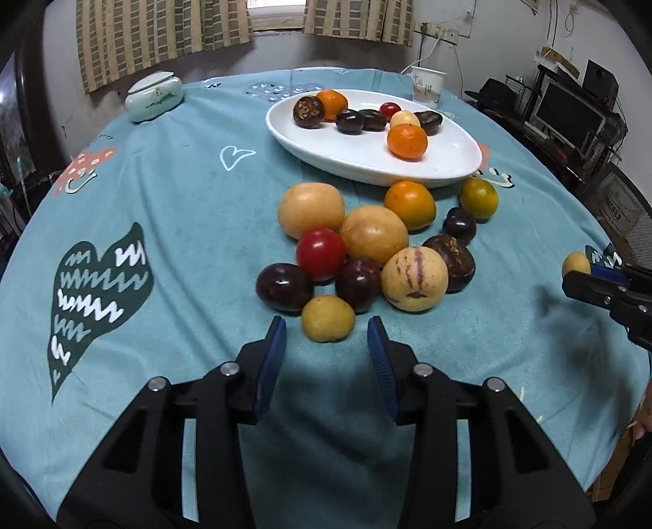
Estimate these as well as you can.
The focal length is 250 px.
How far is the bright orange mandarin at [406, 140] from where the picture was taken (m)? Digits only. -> 0.230
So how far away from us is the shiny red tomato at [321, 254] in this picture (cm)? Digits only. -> 14.3
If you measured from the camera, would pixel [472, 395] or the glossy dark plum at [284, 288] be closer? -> pixel [472, 395]
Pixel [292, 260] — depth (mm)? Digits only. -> 167
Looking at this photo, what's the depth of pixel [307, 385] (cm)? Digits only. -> 11.6
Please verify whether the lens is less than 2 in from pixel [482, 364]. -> no
